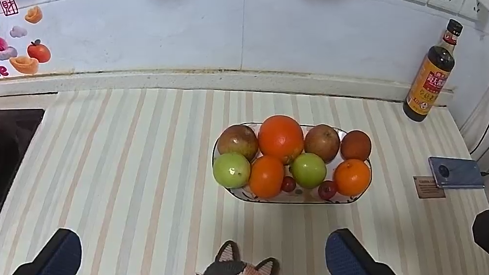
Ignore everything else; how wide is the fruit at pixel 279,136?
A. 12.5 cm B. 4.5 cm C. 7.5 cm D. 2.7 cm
C. 7.5 cm
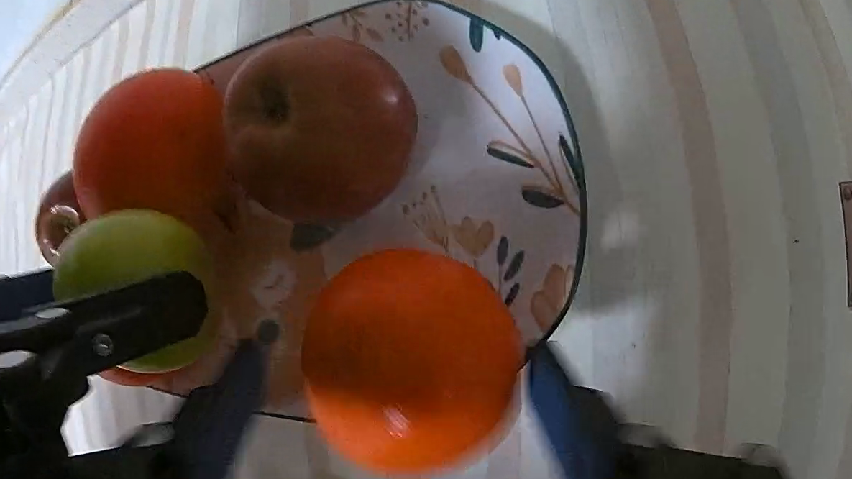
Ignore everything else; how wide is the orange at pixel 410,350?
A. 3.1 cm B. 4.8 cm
B. 4.8 cm
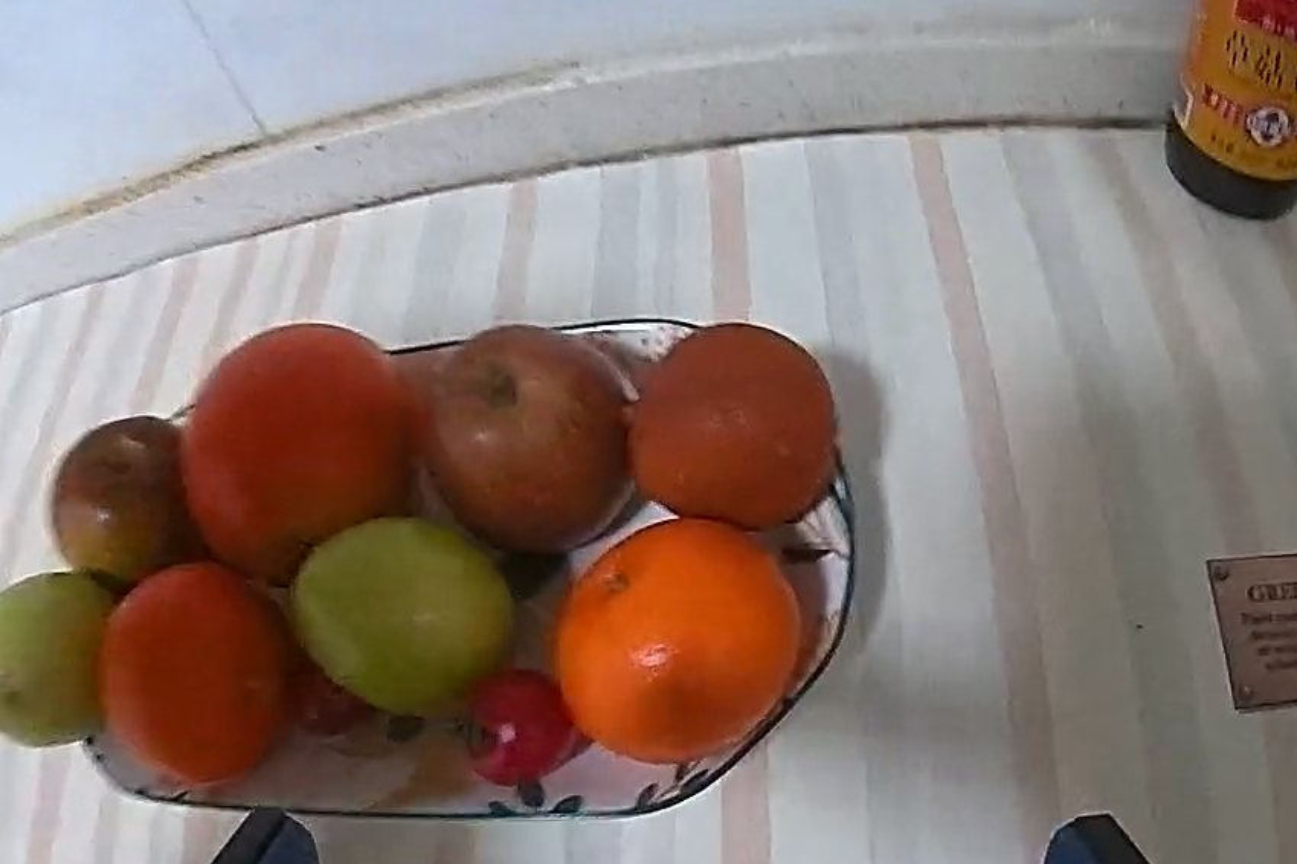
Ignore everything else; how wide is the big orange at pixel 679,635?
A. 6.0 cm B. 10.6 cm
A. 6.0 cm
